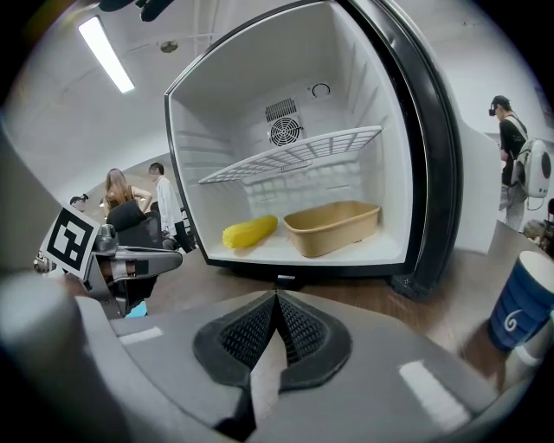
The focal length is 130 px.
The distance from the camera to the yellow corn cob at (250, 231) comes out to 27.2 centimetres.
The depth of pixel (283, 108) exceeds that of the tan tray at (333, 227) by 12.8 centimetres.
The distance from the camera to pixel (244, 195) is 42.5 centimetres.
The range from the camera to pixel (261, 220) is 31.4 centimetres.
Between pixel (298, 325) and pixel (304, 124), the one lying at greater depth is pixel (304, 124).
